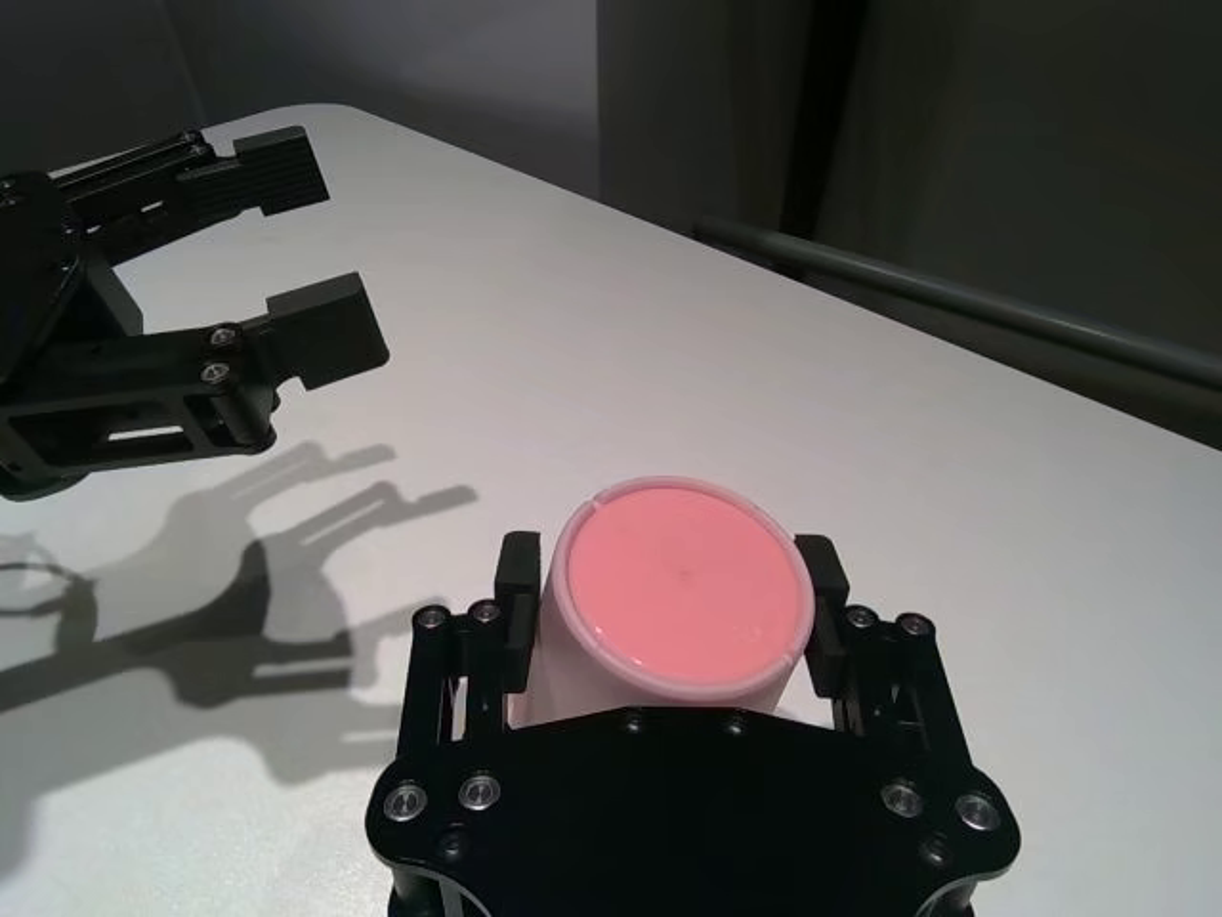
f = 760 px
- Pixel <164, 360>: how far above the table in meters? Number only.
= 0.124
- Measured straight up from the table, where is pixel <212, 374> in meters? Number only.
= 0.124
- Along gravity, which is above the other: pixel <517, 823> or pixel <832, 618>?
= pixel <517, 823>
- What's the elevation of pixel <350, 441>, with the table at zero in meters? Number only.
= 0.000
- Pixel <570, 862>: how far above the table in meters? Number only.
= 0.101
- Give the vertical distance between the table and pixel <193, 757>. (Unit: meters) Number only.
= 0.000
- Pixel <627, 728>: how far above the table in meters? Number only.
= 0.096
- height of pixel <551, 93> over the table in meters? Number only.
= 0.032
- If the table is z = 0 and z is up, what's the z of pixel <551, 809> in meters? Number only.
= 0.099
